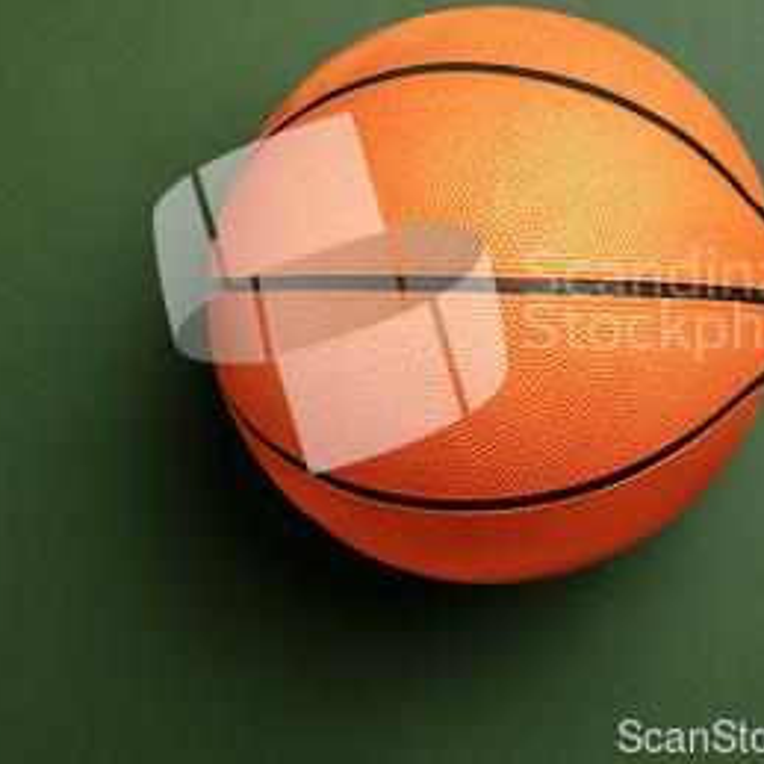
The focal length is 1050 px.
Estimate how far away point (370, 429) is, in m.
0.43
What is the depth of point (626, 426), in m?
0.44
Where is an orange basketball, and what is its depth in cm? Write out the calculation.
Position in the image: (494, 293)
Edge pixels: (358, 547), (635, 45)
Size in pixels = √((635 − 358)² + (547 − 45)²) = 573 px
Physical size ≈ 24.1 cm
Depth = focal length × physical size ÷ size in pixels = 1050 × 24.1 ÷ 573 = 44.2 cm
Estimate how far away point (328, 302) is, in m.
0.43
